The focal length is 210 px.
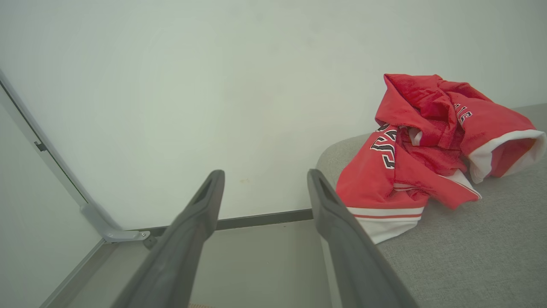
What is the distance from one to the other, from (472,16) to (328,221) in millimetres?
650

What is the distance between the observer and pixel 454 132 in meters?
0.264

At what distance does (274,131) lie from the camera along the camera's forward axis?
24.48 inches

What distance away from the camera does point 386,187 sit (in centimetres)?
26.1

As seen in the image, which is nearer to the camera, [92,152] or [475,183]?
[475,183]

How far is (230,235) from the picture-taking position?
2.682 feet

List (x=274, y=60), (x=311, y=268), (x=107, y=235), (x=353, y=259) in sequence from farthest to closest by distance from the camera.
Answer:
(x=107, y=235) → (x=311, y=268) → (x=274, y=60) → (x=353, y=259)

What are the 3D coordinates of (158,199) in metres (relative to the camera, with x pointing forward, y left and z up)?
(0.802, 0.440, -0.113)

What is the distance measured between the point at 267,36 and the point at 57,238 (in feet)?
3.116

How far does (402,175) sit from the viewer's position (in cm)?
26.2

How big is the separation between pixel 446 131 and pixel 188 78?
0.575 m

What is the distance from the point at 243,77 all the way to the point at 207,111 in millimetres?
146

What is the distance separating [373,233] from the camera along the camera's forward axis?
0.264 metres

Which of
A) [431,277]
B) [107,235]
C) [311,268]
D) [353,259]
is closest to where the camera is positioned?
[353,259]

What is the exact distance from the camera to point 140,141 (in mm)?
677

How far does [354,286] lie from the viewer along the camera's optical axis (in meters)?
0.061

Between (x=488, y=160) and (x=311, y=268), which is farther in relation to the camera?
(x=311, y=268)

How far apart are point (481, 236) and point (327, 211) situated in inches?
10.09

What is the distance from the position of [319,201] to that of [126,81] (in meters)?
0.702

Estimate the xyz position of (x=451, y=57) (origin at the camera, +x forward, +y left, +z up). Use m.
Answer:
(0.481, -0.423, 0.264)

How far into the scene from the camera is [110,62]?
0.554m

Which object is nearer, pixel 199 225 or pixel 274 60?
pixel 199 225

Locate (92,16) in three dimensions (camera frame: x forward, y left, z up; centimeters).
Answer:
(49.4, 44.7, 37.7)
